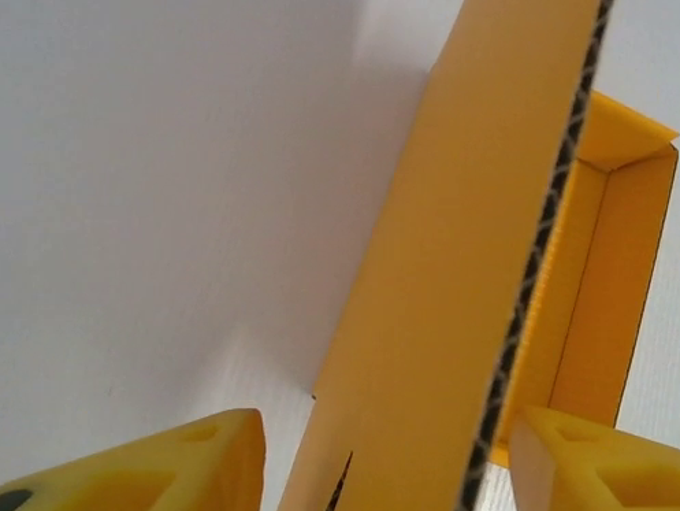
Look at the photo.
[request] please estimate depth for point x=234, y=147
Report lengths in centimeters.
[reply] Looks like 22 centimeters.
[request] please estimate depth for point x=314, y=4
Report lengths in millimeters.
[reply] The depth is 230 millimeters.
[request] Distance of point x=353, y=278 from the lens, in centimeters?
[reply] 22 centimeters, roughly.
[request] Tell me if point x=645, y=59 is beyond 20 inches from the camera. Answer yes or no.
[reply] no
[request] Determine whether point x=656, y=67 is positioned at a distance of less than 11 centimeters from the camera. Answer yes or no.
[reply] no
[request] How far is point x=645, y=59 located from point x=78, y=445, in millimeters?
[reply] My estimate is 308 millimeters.
